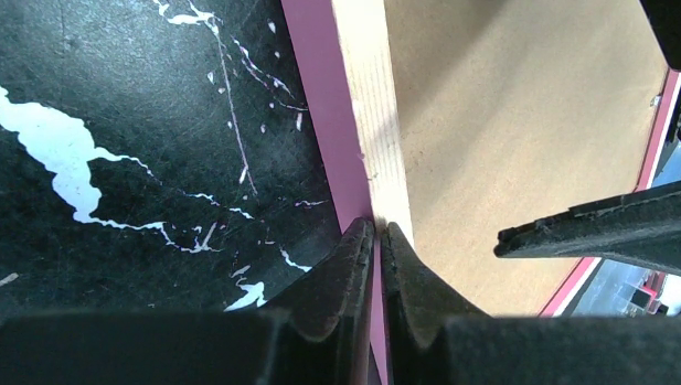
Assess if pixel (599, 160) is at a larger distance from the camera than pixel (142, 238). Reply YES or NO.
YES.
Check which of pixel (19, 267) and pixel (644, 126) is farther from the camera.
Pixel (644, 126).
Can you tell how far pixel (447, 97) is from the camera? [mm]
164 mm.
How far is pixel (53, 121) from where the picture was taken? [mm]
94 mm.
